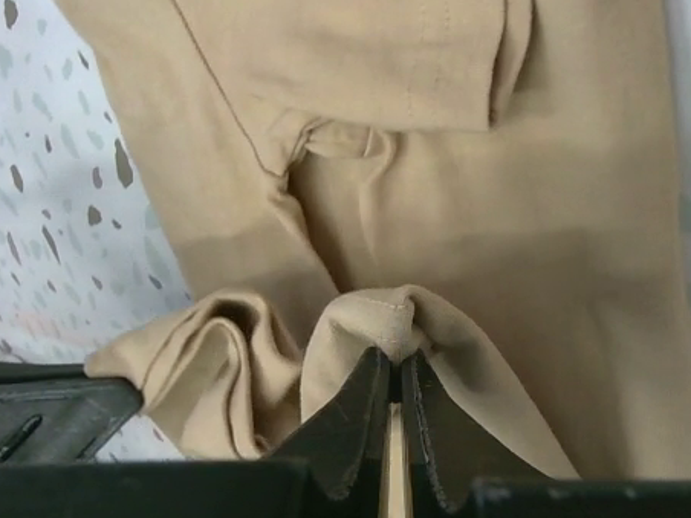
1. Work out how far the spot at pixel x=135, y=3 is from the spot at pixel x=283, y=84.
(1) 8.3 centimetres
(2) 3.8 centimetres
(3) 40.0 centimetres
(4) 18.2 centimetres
1
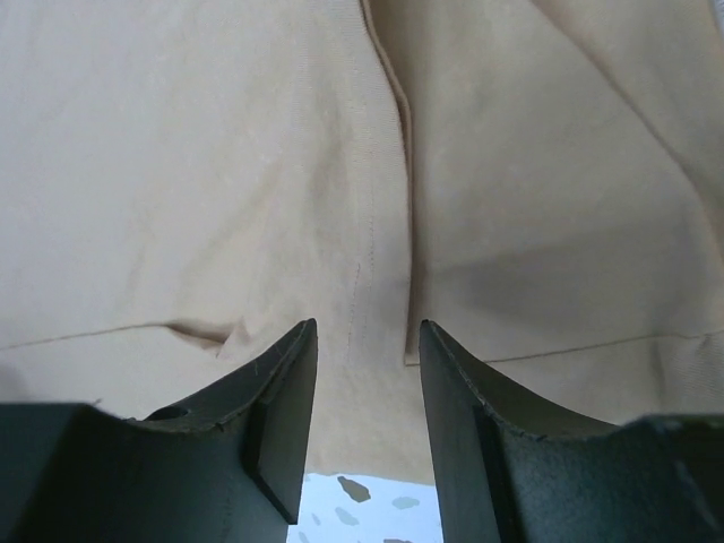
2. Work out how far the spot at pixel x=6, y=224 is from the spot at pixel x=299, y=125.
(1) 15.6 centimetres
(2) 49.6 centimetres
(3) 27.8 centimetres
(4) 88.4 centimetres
3
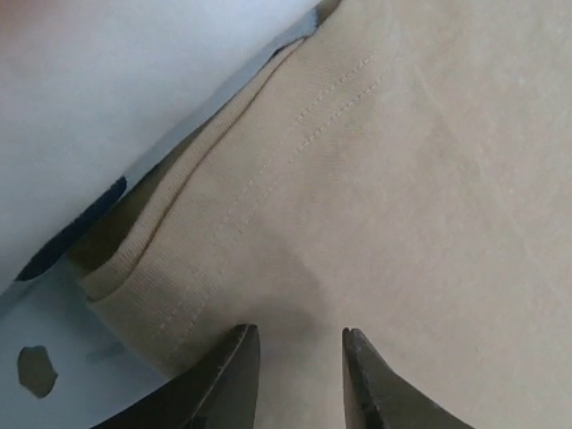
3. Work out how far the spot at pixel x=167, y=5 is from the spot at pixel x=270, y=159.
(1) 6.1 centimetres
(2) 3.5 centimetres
1
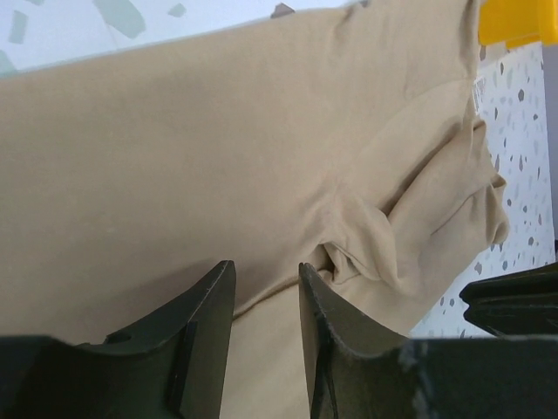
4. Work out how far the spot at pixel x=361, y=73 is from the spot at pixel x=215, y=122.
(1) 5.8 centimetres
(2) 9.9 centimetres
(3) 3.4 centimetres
2
